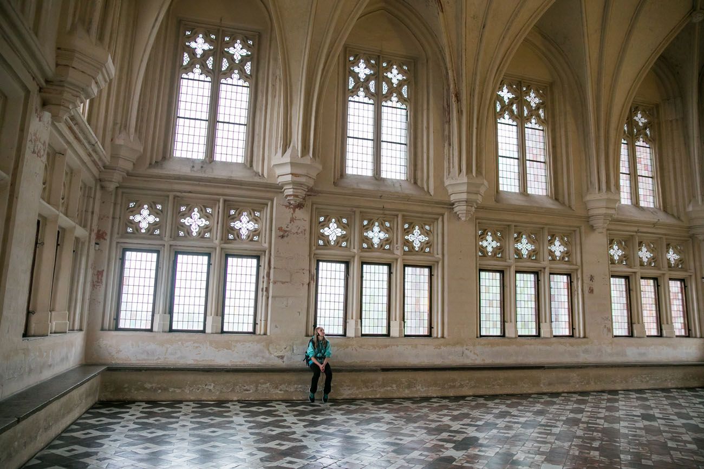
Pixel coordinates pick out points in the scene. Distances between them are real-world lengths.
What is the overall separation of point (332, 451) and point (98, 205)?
20.2 feet

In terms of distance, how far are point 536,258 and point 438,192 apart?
2.94 metres

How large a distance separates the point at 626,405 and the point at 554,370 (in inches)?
66.1

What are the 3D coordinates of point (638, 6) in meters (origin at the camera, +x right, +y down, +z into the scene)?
(6.52, -5.19, 11.36)

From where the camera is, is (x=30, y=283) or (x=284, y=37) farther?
(x=284, y=37)

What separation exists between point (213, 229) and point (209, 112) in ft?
8.08

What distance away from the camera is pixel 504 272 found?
11.4 metres

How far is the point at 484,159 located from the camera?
11.2 meters

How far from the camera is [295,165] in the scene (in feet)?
31.4

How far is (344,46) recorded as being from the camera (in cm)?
1109

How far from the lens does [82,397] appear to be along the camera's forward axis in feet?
23.5

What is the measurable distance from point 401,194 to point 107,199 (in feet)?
18.7

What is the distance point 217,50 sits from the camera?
1051 centimetres

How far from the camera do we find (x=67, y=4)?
5711 millimetres

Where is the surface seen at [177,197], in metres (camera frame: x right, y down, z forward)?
(-3.36, -0.72, 9.60)

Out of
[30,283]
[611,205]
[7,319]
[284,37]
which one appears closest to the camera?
[7,319]

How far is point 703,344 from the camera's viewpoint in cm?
1255

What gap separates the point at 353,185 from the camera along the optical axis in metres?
10.6

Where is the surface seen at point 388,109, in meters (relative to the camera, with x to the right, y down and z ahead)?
(0.83, -2.85, 11.38)

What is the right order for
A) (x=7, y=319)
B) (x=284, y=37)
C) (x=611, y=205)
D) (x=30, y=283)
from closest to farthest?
(x=7, y=319), (x=30, y=283), (x=284, y=37), (x=611, y=205)

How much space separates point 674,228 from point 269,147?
10532 millimetres

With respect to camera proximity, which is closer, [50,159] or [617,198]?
[50,159]
